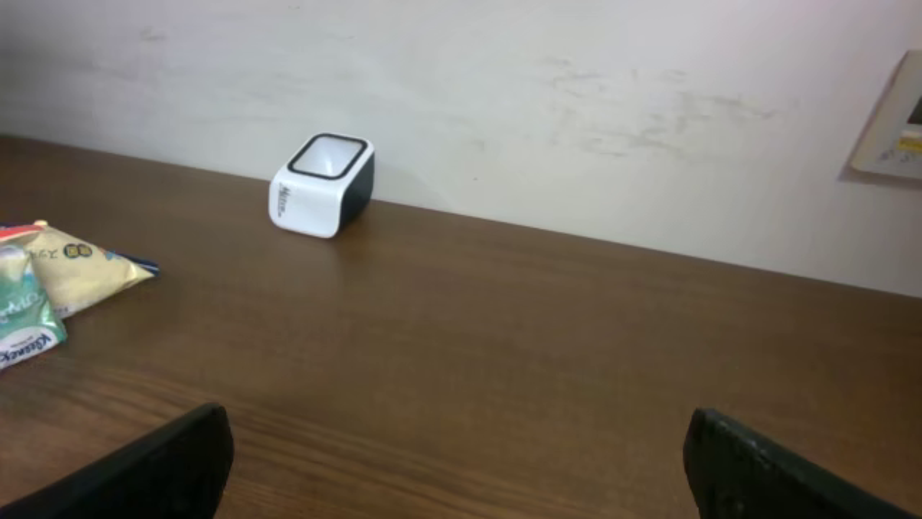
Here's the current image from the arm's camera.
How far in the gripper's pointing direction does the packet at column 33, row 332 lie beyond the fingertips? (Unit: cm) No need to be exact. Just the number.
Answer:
20
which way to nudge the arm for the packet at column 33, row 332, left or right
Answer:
left
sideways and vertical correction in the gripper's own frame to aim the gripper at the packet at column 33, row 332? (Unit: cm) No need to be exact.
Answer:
30 left; 11 down
